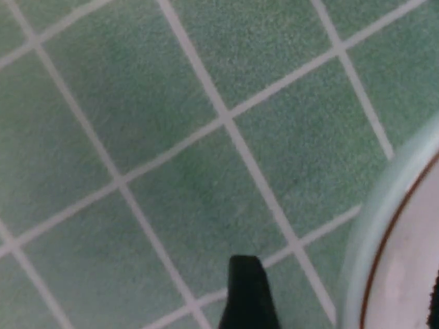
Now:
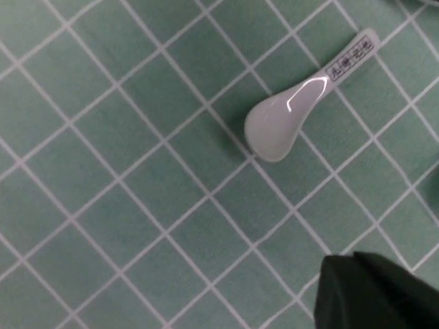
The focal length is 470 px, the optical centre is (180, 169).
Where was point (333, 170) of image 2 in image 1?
out of view
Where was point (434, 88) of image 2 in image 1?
out of view
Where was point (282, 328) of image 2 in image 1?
out of view
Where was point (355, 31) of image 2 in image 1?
out of view
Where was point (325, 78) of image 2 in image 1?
out of view
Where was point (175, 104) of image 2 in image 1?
out of view
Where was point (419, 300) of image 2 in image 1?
on the gripper
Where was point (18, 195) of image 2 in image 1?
out of view
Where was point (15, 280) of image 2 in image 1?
out of view
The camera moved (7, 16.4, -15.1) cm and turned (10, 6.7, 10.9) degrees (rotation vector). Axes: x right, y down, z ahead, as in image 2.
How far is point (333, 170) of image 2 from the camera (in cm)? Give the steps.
Match in image 1: out of view, so can't triangulate
Estimated depth ≈ 33.6 cm
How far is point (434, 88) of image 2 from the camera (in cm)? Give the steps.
Match in image 1: out of view, so can't triangulate
Estimated depth ≈ 34.9 cm
